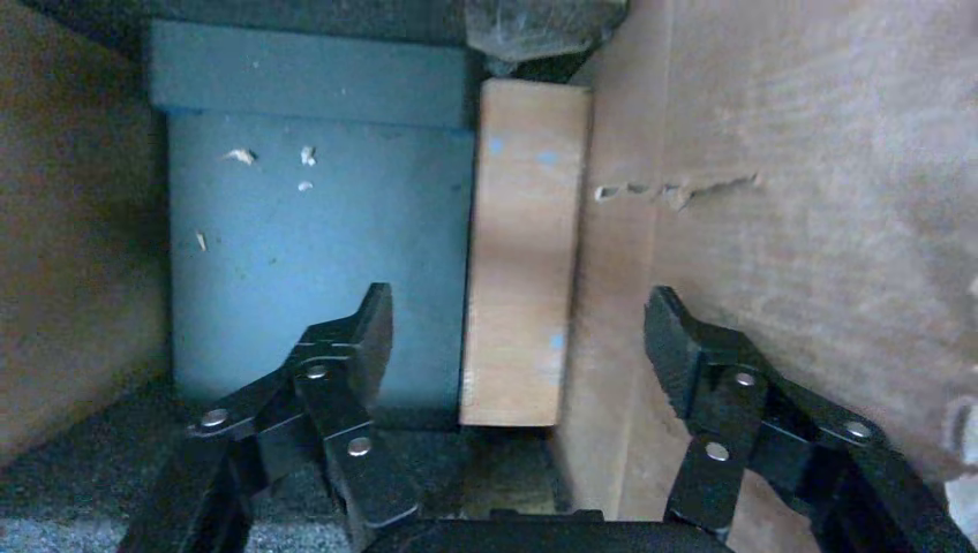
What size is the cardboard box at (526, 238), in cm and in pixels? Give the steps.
Physical span ≈ 17.6 cm
Opposite edges: (513, 426), (537, 82)
Span in the image = sqrt((537 - 513)^2 + (426 - 82)^2) = 345 px
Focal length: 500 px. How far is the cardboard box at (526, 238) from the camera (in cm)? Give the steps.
Distance = focal length * physical span / span in the image = 500 * 17.6 / 345 = 25.5 cm
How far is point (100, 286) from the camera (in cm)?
28.0
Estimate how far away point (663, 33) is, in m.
0.178
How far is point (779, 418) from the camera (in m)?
0.103
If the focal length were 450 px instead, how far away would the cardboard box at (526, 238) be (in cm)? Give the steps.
Distance = focal length * physical span / span in the image = 450 * 17.6 / 345 = 23.0 cm
